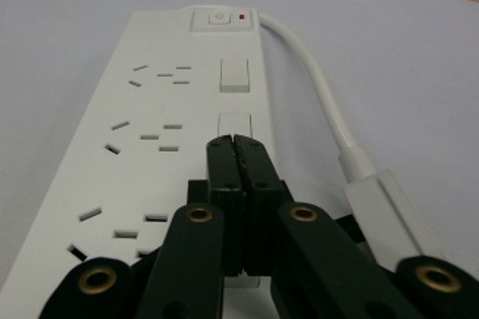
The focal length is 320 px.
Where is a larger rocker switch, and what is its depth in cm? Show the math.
Pixel: (234, 65)
Endpoints: (221, 75), (247, 75)
Apparent span = 247 − 221 = 26 px
Real span ≈ 1.3 cm
Depth = focal length × real span / apparent span = 320 × 1.3 / 26 = 16.0 cm
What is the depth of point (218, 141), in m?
0.100
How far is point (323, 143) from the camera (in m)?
0.159
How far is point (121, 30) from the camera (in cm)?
25.1
